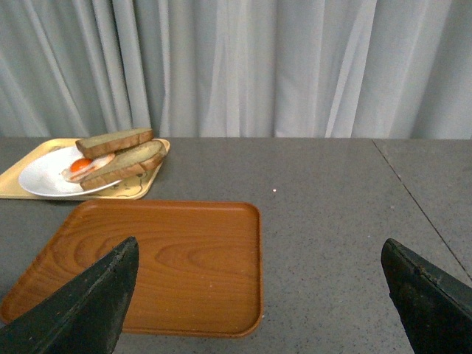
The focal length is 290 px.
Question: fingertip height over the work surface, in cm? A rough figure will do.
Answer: Approx. 24 centimeters

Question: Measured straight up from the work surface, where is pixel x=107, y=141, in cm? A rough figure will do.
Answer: Approx. 8 centimeters

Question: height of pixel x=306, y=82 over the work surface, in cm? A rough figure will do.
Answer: Approx. 15 centimeters

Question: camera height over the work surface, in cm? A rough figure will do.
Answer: Approx. 31 centimeters

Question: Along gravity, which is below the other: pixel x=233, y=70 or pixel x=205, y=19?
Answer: Pixel x=233, y=70

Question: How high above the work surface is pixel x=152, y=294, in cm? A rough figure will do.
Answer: Approx. 0 centimeters

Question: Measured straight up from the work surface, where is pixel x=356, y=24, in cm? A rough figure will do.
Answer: Approx. 25 centimeters

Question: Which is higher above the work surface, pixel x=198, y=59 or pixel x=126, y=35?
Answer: Pixel x=126, y=35

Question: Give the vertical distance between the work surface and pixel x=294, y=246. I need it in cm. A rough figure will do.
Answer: Approx. 0 centimeters

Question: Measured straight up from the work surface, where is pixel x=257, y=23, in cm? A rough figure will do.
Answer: Approx. 25 centimeters

